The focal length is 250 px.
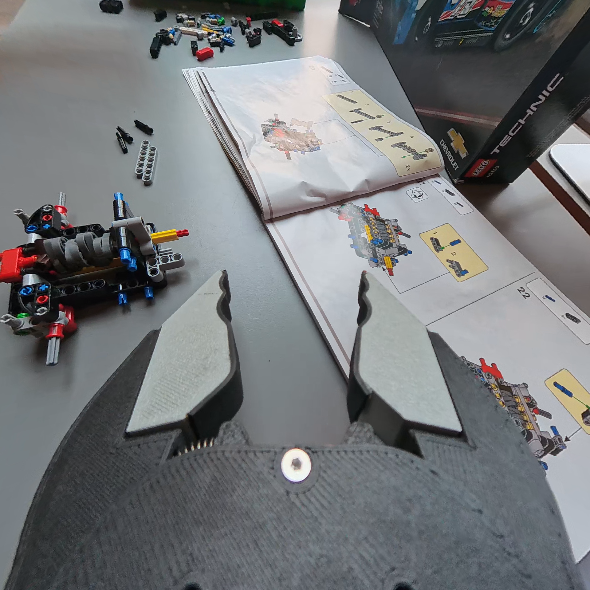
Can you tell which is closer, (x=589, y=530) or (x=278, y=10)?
(x=589, y=530)

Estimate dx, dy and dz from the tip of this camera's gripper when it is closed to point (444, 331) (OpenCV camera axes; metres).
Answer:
(0.107, 0.040, 0.024)

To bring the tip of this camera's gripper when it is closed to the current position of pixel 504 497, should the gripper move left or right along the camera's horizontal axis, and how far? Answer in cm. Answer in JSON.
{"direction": "right", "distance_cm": 4.2}

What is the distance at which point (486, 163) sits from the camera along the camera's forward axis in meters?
0.235

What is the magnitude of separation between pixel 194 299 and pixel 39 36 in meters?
0.484

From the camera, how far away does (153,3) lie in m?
0.386

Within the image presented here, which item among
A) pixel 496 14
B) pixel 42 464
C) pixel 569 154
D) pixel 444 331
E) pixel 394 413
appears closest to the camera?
pixel 394 413

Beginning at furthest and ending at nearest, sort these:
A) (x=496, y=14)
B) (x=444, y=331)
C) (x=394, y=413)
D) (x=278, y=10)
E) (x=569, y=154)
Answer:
(x=278, y=10)
(x=569, y=154)
(x=496, y=14)
(x=444, y=331)
(x=394, y=413)

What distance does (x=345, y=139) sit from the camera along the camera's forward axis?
0.258 m

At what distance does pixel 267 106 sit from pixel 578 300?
353 millimetres

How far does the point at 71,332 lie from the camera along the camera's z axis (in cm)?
15.8

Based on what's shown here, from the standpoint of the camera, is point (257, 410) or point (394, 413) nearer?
point (394, 413)

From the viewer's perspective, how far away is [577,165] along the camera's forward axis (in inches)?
11.05

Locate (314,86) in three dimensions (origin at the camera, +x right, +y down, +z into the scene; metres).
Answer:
(0.025, -0.264, 0.314)

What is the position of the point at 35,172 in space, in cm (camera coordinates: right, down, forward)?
(-22.5, -10.7, 21.5)

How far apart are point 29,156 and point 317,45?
397 mm

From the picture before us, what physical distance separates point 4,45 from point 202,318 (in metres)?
0.487

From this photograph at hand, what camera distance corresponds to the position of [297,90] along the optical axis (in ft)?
1.005

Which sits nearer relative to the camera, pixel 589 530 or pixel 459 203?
pixel 589 530

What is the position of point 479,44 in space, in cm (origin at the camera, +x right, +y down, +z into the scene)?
(16.5, -22.4, 22.1)

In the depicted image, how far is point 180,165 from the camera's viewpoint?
9.21 inches

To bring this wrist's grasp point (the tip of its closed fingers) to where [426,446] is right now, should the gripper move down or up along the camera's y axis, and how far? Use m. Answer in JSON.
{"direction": "down", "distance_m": 0.049}

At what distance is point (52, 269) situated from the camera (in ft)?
0.527

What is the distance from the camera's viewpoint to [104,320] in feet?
0.536

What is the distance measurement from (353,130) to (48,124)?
30.8 centimetres

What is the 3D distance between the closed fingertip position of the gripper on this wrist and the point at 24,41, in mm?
475

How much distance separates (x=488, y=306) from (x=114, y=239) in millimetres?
271
